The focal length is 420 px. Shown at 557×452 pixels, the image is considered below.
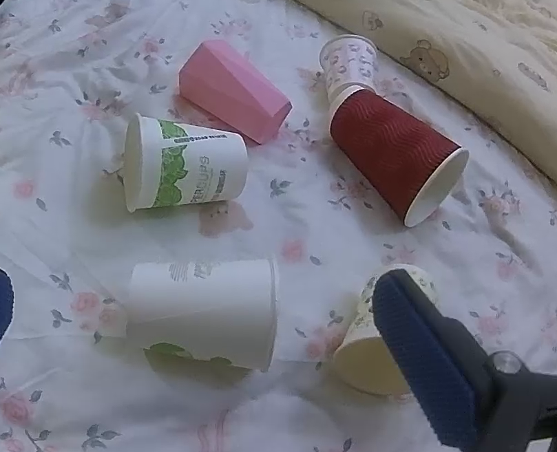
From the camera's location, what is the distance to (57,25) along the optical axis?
0.384m

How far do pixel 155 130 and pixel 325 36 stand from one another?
353 millimetres

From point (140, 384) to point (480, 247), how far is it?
1.067 ft

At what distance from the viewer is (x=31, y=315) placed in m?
0.234

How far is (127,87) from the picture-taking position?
38.2cm

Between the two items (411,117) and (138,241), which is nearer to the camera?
(138,241)

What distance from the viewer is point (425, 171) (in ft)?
1.087

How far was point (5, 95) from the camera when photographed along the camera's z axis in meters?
0.312

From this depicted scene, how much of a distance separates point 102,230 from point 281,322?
0.472 ft

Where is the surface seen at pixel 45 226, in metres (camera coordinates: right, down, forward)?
(-0.163, 0.005, 0.269)

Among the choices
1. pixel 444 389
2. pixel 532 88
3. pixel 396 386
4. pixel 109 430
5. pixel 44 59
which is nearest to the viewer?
pixel 444 389

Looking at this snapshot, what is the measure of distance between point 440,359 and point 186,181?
229 mm

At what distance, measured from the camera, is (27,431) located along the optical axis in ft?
0.658

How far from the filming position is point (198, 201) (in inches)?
12.13

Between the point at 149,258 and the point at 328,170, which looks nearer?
the point at 149,258

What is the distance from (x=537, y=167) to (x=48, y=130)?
0.550 metres

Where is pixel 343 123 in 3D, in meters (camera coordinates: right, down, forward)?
(0.063, -0.093, 0.387)

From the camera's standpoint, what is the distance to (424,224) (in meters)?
0.388

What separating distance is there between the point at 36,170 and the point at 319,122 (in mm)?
278

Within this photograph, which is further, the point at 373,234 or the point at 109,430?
the point at 373,234

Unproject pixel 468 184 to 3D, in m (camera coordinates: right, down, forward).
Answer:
(0.206, -0.036, 0.425)

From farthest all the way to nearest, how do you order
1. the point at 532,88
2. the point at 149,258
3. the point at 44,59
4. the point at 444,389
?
the point at 532,88 > the point at 44,59 > the point at 149,258 > the point at 444,389

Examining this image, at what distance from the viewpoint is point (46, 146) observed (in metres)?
0.303
